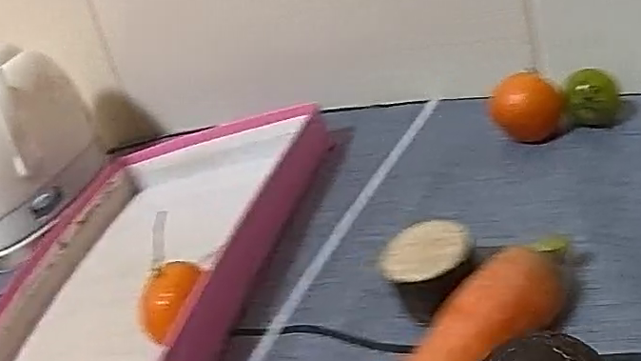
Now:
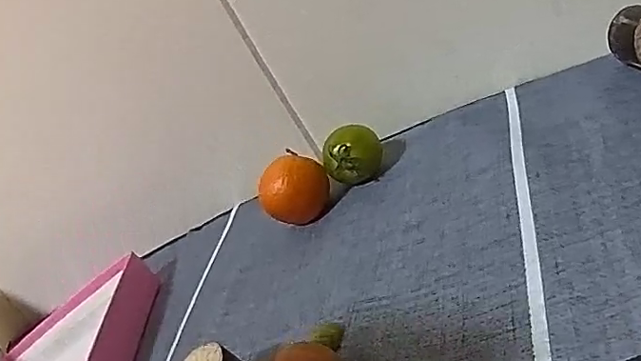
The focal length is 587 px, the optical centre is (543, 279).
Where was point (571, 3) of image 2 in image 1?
out of view
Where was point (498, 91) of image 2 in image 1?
out of view
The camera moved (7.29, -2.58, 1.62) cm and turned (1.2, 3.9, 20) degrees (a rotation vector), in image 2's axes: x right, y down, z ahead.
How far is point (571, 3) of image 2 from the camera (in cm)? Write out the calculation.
Same point in image 1: out of view, so can't triangulate
Estimated depth ~ 28.7 cm
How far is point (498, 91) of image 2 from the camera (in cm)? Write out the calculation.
Same point in image 1: out of view, so can't triangulate
Estimated depth ~ 32.0 cm
